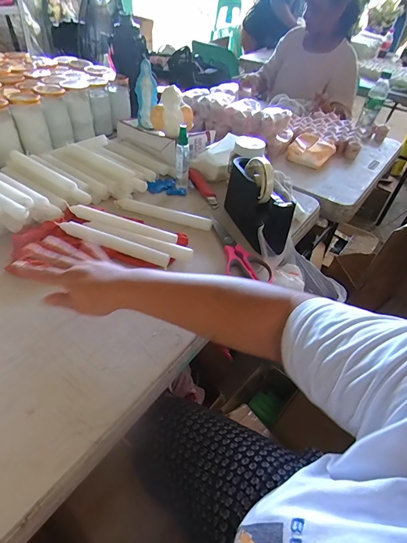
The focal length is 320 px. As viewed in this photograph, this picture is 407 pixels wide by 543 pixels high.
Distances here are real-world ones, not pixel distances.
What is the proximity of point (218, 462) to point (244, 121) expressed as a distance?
85.7 cm

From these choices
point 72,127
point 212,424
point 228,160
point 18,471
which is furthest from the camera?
point 72,127

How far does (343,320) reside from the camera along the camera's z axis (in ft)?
1.004

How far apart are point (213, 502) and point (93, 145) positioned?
790mm

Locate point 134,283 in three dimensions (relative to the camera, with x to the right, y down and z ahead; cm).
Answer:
(-8.6, 1.5, 40.1)

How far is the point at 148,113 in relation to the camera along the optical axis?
83.8cm

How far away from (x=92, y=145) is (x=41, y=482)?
28.76 inches

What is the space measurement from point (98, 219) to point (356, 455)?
0.502 m

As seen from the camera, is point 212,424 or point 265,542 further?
point 212,424

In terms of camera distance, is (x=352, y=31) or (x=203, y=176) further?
(x=352, y=31)

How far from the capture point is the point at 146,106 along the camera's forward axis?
32.81 inches

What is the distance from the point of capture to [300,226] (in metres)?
0.691

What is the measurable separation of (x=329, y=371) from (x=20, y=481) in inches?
12.46

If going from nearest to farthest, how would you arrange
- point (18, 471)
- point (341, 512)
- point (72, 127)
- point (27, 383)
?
point (341, 512)
point (18, 471)
point (27, 383)
point (72, 127)

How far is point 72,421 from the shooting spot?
363mm

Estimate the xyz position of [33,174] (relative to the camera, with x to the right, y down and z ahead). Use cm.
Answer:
(-35.0, -20.0, 66.4)

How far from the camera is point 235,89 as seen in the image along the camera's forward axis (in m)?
1.072

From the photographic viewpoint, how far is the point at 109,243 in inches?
21.66

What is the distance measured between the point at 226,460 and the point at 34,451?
0.265 metres

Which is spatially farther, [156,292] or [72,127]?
[72,127]

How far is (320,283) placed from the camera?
64.5 cm

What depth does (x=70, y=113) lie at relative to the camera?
864 millimetres

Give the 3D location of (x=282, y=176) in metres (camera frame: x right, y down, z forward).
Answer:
(0.173, -0.206, 0.700)
